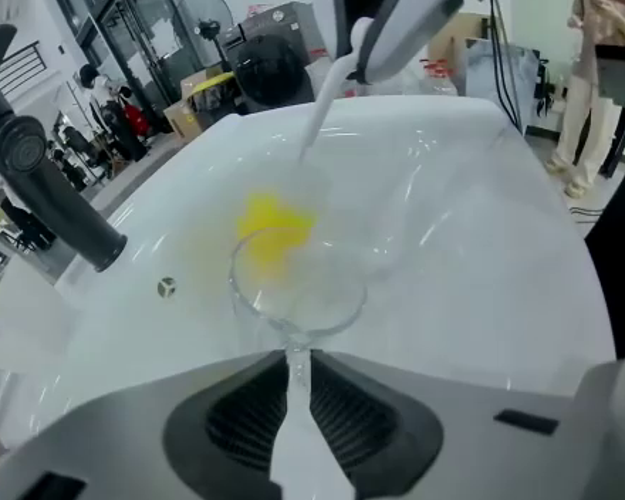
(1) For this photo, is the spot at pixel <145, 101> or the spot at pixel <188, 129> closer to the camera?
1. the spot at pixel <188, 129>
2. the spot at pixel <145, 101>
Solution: 1
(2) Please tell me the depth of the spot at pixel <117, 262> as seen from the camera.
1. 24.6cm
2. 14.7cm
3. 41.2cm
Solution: 2
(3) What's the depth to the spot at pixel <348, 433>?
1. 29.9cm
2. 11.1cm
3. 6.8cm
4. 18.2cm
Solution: 3
